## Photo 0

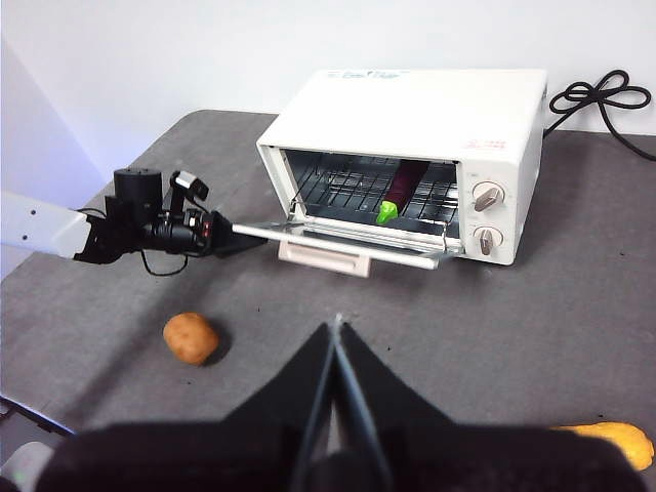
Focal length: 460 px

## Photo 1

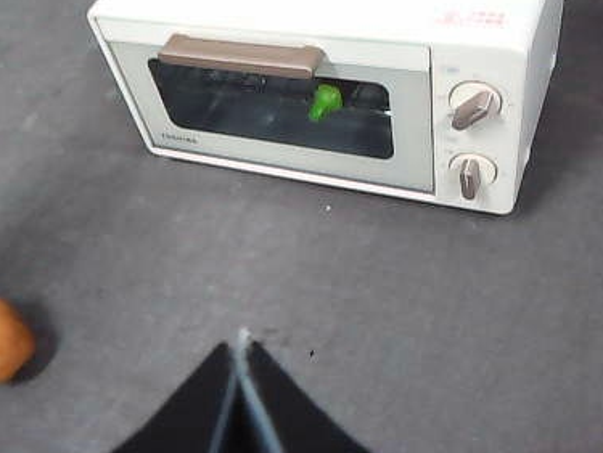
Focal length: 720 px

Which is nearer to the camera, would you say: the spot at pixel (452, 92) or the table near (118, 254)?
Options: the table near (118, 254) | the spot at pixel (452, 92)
the spot at pixel (452, 92)
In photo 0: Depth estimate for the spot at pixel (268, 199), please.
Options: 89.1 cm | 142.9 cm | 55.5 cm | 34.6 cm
89.1 cm
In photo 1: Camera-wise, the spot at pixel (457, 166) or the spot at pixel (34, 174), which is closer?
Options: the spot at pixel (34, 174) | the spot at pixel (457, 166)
the spot at pixel (457, 166)
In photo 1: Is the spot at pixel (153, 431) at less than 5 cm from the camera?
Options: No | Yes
No
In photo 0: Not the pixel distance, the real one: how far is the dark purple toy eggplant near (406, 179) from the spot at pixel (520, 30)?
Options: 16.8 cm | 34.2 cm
34.2 cm
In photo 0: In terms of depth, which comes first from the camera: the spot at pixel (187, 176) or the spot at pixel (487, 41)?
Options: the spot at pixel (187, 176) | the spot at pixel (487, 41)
the spot at pixel (187, 176)
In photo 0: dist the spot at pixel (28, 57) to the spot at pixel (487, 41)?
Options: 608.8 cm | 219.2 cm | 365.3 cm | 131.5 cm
131.5 cm
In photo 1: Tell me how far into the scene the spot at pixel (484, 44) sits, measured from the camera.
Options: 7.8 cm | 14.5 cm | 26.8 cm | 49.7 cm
49.7 cm
